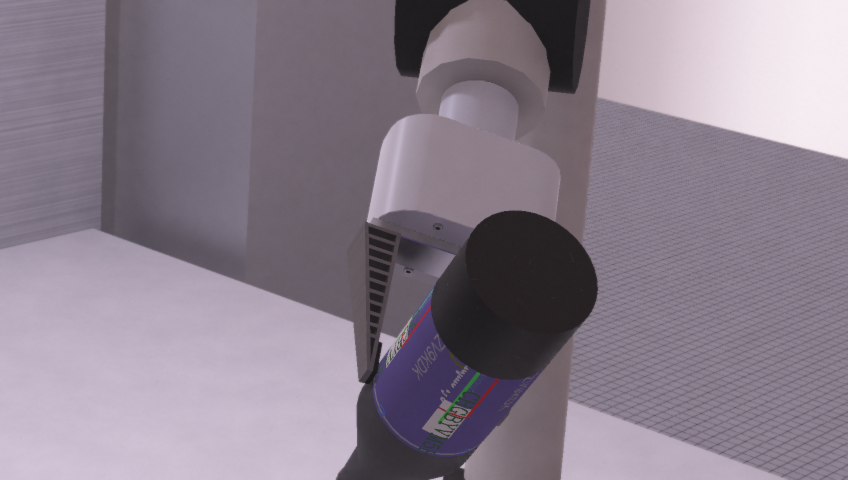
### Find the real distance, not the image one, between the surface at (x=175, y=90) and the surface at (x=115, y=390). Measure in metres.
0.52

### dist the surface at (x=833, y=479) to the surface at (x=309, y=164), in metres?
1.75

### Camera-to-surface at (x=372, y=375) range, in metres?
0.92

